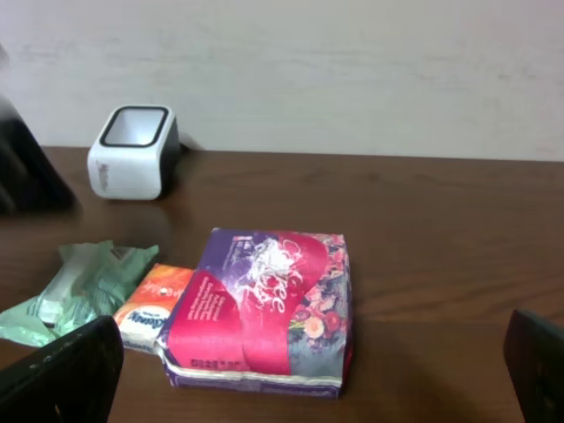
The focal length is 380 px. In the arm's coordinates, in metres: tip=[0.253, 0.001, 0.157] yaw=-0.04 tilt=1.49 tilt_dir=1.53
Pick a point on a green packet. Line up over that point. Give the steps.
Green packet: at (89, 289)
Spot straight below the gripper: below the image
Offset right in the image ~ -0.164 m
Offset up in the image ~ 0.153 m
Image right, in the arm's axes = (cos(yaw), sin(yaw)) = (cos(-0.04), sin(-0.04)) = (0.999, -0.040)
Image up, in the arm's axes = (-sin(yaw), cos(yaw)) = (0.040, 0.999)
Move = offset right * image right + offset up * image up = -0.164 * (0.999, -0.040) + 0.153 * (0.040, 0.999) = (-0.158, 0.159) m
New position = tip + move = (0.253, 0.001) + (-0.158, 0.159) = (0.095, 0.160) m
Distance to move = sqrt((-0.158)**2 + 0.159**2) = 0.224 m
Lined up before the move (within 0.02 m)? 0.224 >= 0.02, so no
